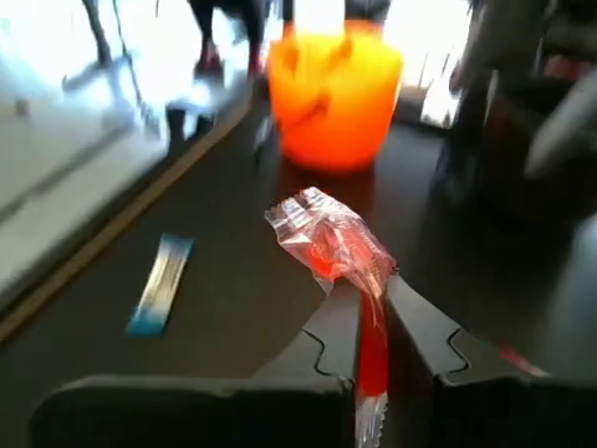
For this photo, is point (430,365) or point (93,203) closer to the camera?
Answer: Point (430,365)
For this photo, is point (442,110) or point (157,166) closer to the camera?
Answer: Point (157,166)
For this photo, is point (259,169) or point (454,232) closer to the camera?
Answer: Point (454,232)
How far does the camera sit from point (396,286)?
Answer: Approximately 9.4 cm
